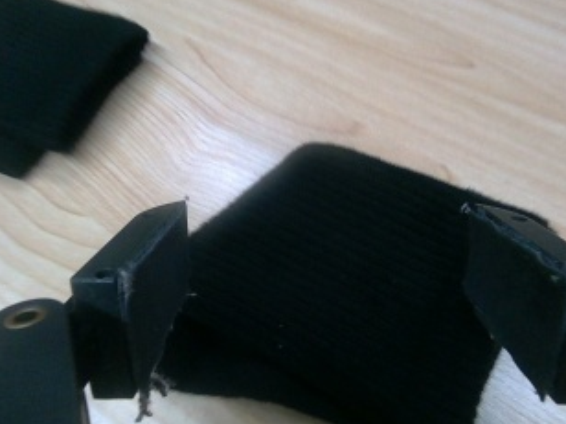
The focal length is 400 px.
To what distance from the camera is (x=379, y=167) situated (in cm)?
14.0

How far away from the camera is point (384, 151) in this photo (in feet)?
0.532

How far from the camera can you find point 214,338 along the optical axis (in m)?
0.106

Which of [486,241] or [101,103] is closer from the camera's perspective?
[486,241]

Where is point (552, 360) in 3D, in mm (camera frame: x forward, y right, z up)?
(70, 48, -26)

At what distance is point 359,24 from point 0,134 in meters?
0.167

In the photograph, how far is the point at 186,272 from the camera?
0.098 m

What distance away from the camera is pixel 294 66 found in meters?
0.186

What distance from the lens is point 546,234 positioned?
0.081 metres

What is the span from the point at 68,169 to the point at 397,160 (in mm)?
133

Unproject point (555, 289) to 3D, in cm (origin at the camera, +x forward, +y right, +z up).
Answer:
(6.9, 4.8, -1.3)

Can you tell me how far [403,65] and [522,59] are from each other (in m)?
0.056

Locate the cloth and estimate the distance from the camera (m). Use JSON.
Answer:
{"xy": [348, 292], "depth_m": 0.111}

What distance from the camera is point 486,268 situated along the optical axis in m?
0.091

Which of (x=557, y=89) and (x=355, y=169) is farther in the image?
(x=557, y=89)

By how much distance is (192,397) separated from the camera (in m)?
0.121

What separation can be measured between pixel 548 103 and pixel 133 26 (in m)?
0.184
